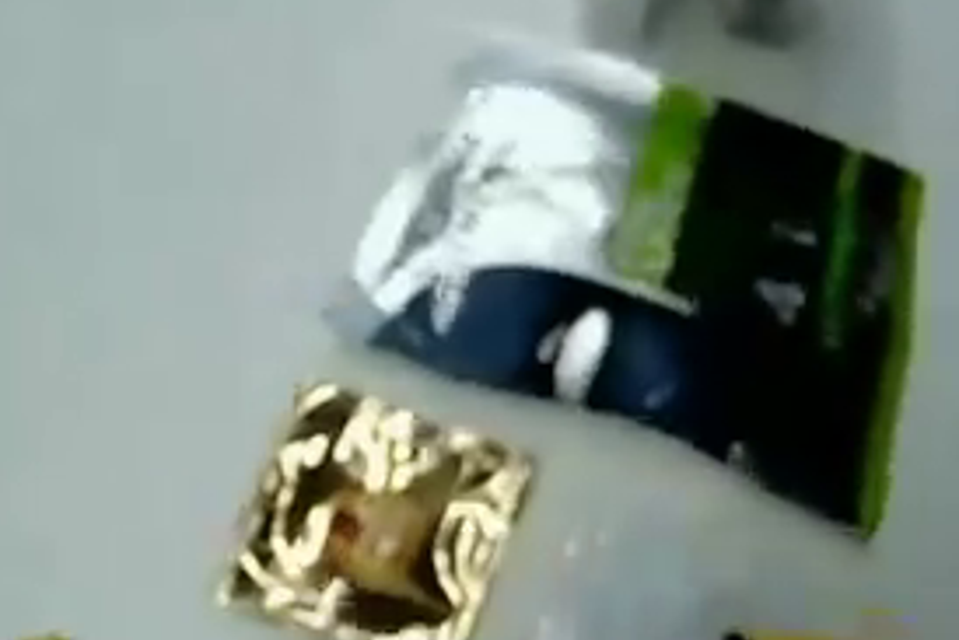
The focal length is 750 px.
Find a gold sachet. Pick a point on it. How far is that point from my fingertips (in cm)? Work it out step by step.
Where the fingertips would meet: pixel (357, 614), depth ~ 12.4 cm
Gold sachet: pixel (383, 508), depth ~ 18.0 cm
Ahead = object depth - fingertip depth = 18.0 - 12.4 = 5.6 cm
Right of the fingertips ~ 0.5 cm
Down from the fingertips ~ -0.6 cm
Straight-line distance = sqrt(ahead**2 + right**2 + down**2) = sqrt(5.6**2 + 0.5**2 + (-0.6)**2) = 5.7 cm
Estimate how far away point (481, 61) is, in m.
0.23
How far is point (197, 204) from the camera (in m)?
0.22
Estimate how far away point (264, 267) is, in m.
0.21
